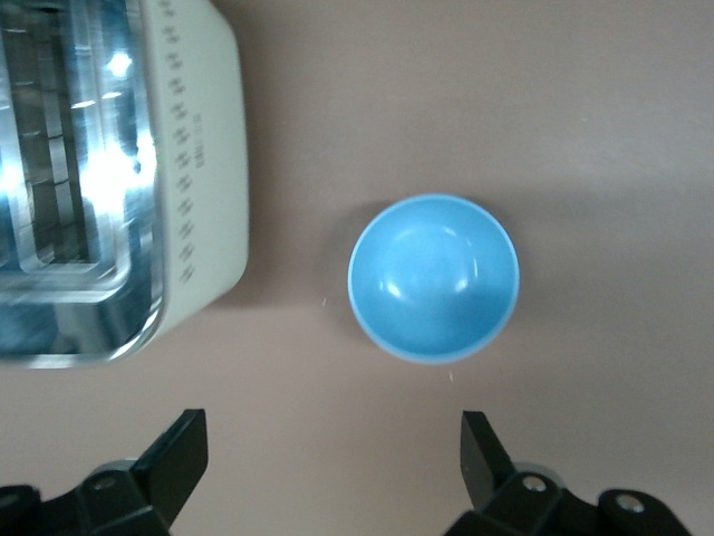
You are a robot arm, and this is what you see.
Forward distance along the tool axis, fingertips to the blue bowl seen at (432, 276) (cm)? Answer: 21.1cm
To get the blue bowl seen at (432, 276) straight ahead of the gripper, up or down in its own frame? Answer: up
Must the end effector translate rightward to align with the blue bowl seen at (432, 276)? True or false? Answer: true
